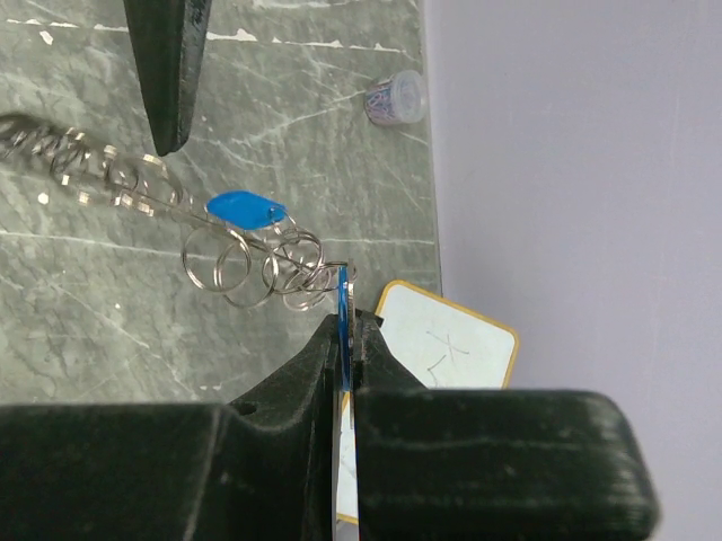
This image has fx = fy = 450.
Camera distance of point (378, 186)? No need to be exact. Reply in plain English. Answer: The depth is 581 mm.
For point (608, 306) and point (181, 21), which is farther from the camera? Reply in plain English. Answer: The more distant is point (608, 306).
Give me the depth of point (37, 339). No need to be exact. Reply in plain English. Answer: I'd estimate 326 mm.
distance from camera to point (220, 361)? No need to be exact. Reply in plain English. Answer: Depth: 441 mm.
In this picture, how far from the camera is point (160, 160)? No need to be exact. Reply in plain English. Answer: Roughly 374 mm.
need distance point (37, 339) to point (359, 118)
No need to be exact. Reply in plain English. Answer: I get 395 mm.
